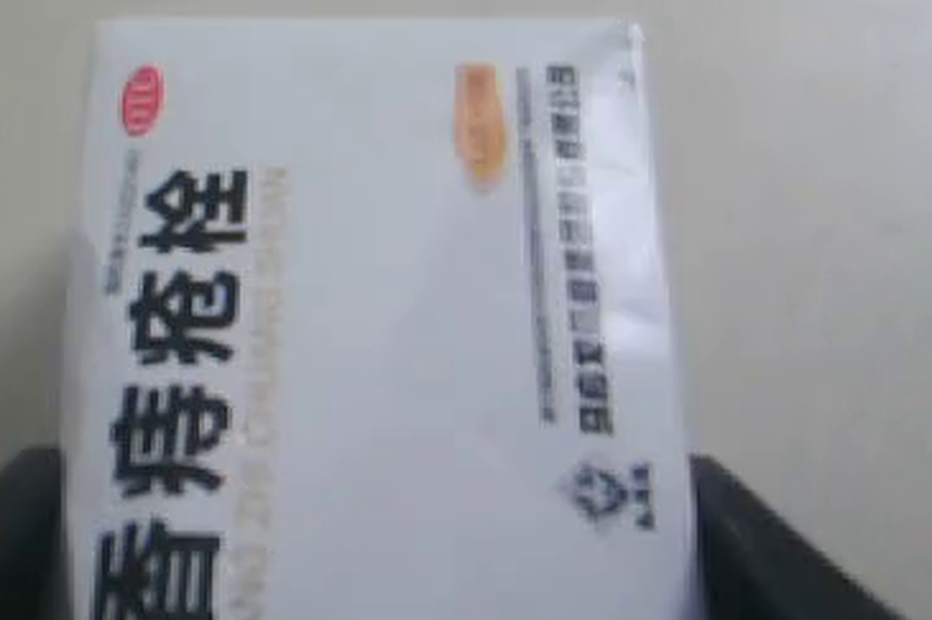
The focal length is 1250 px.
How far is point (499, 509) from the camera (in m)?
0.095
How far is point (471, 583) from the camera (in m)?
0.092
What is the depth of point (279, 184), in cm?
10.5
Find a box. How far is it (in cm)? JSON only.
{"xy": [374, 496], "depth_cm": 9.5}
